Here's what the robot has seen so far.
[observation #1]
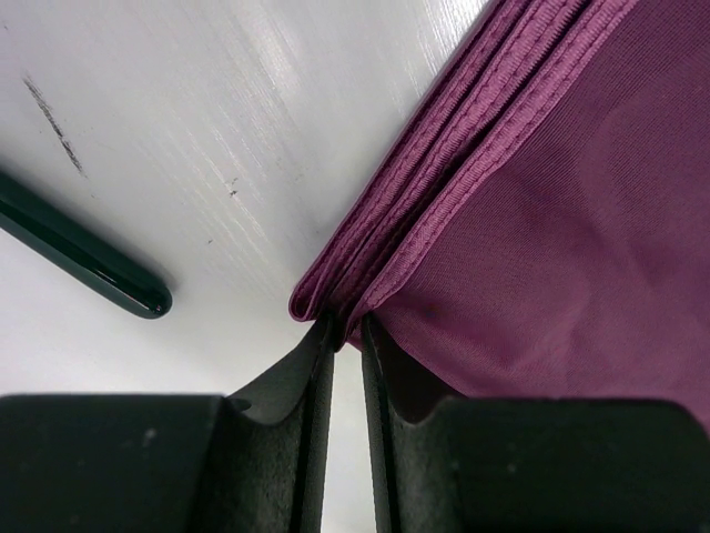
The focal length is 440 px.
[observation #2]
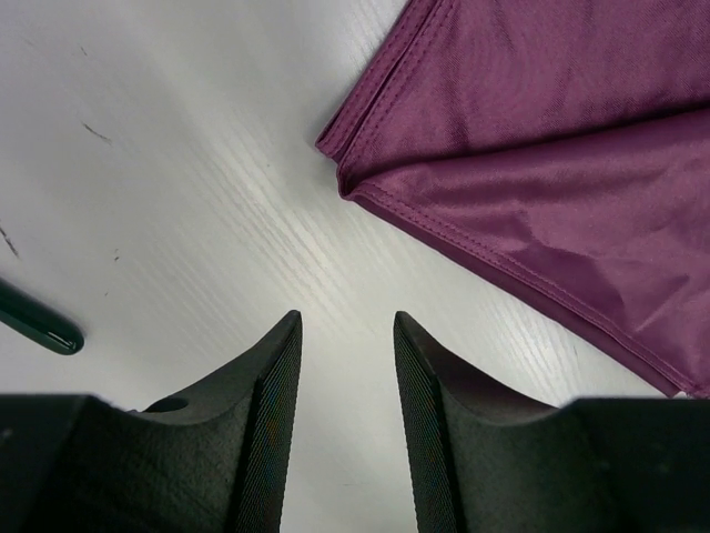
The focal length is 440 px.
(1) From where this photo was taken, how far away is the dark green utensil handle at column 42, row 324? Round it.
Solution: approximately 0.20 m
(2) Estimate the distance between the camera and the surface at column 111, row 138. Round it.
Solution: approximately 0.17 m
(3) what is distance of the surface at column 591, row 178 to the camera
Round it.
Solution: approximately 0.19 m
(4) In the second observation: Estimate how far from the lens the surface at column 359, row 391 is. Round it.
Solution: approximately 0.24 m
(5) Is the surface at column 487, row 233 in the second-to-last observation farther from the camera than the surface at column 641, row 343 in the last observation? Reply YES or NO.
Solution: NO
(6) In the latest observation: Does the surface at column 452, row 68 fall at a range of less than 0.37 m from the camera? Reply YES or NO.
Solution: YES
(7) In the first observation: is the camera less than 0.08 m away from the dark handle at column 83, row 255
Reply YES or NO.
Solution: NO
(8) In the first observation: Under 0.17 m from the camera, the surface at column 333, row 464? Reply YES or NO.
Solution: NO
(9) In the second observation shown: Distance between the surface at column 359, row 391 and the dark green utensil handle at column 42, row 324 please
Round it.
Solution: approximately 0.16 m
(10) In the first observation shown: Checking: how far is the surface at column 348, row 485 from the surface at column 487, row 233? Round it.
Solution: approximately 0.19 m
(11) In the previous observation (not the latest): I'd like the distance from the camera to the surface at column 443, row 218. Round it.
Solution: approximately 0.12 m
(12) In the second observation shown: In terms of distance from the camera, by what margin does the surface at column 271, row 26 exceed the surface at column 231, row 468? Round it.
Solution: approximately 0.09 m
